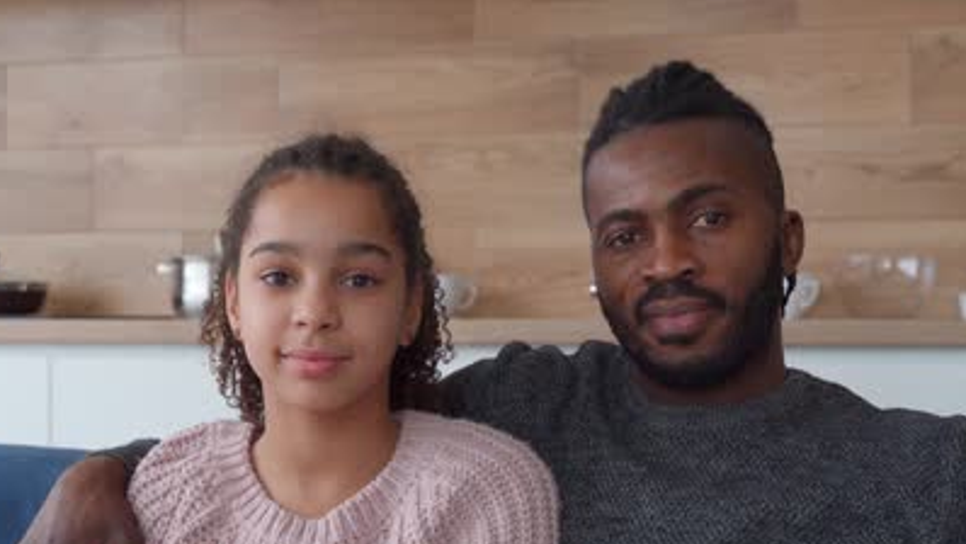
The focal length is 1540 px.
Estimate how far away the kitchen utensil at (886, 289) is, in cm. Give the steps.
Edges: (834, 283), (934, 287)
Physical size ≈ 17.9 cm
Apparent size = √((934 − 834)² + (287 − 283)²) = 100 px
Depth = focal length × physical size / apparent size = 1540 × 17.9 / 100 = 275.7 cm
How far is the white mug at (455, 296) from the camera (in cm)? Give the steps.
Edges: (454, 273), (454, 315)
Physical size ≈ 7.8 cm
Apparent size = 315 − 273 = 42 px
Depth = focal length × physical size / apparent size = 1540 × 7.8 / 42 = 286.0 cm
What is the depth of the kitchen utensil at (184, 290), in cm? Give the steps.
Edges: (185, 254), (185, 318)
Physical size ≈ 11.9 cm
Apparent size = 318 − 254 = 64 px
Depth = focal length × physical size / apparent size = 1540 × 11.9 / 64 = 286.3 cm
